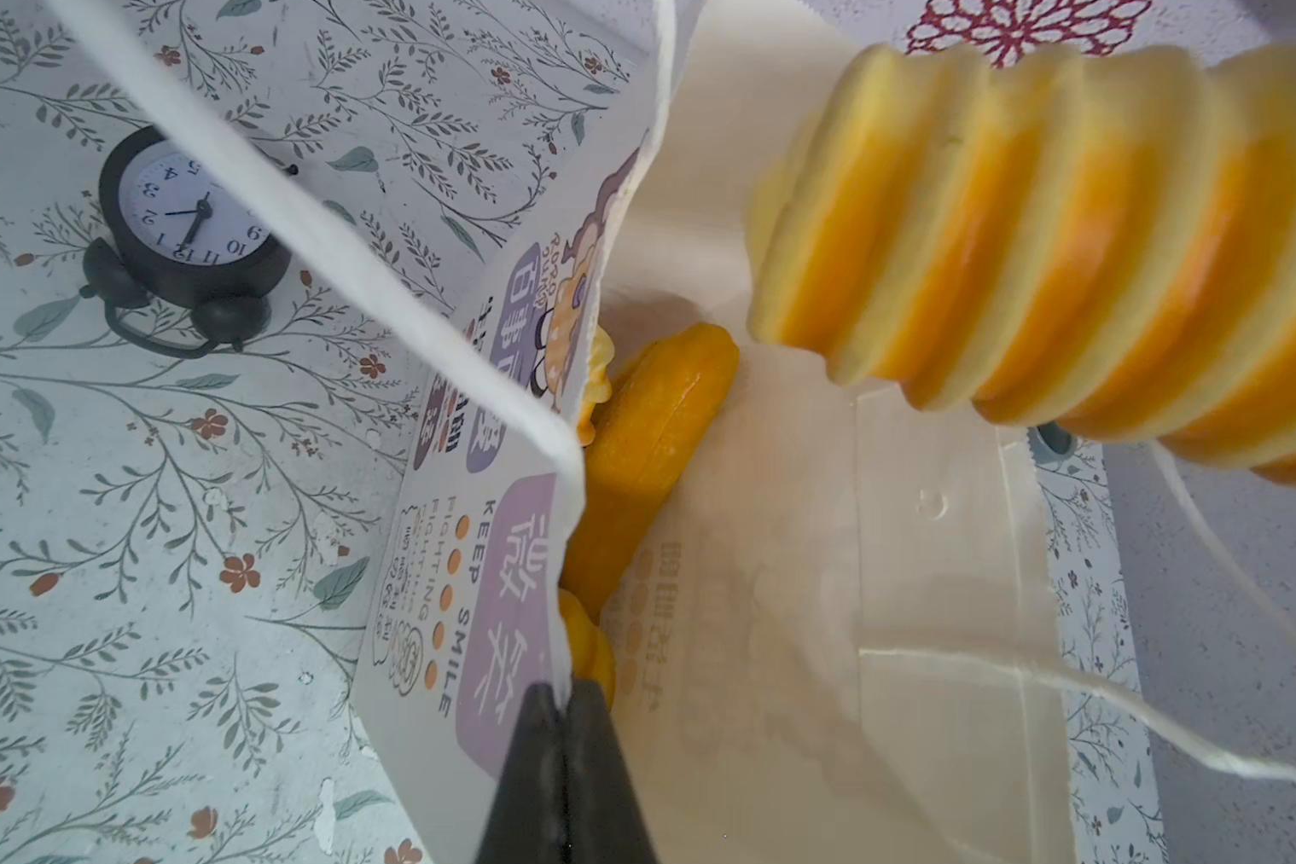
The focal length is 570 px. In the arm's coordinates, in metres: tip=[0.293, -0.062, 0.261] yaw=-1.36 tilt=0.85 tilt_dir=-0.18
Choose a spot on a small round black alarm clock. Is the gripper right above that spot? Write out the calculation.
Small round black alarm clock: pixel (193, 235)
Going straight down, the gripper lands at: (461, 666)
Offset right in the image: about -0.113 m
Offset up in the image: about 0.185 m
Image right, in the arm's axes = (cos(yaw), sin(yaw)) = (cos(-1.36), sin(-1.36)) = (0.209, -0.978)
Image up, in the arm's axes = (-sin(yaw), cos(yaw)) = (0.978, 0.209)
Move = offset right * image right + offset up * image up = -0.113 * (0.209, -0.978) + 0.185 * (0.978, 0.209) = (0.157, 0.149) m
Target = tip + move = (0.293, -0.062) + (0.157, 0.149) = (0.450, 0.087) m
Distance to move = sqrt(0.157^2 + 0.149^2) = 0.216 m
Lined up (within 0.02 m)? 0.216 >= 0.02, so no
